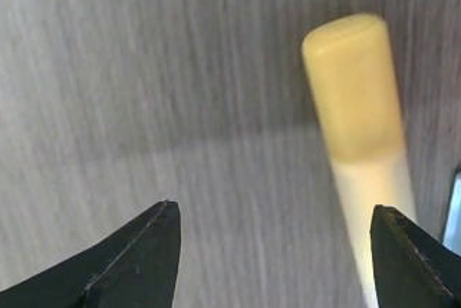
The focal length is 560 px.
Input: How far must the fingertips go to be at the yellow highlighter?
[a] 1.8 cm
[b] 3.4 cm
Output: [b]
